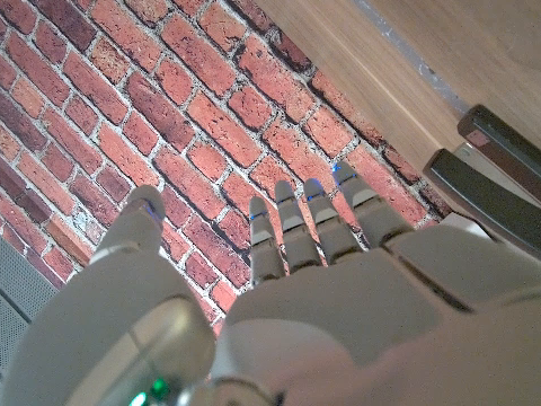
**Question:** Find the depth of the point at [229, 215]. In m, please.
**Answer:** Roughly 0.566 metres.

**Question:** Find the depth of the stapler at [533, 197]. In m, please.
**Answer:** Roughly 0.214 metres.

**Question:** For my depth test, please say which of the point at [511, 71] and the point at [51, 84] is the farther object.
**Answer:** The point at [51, 84].

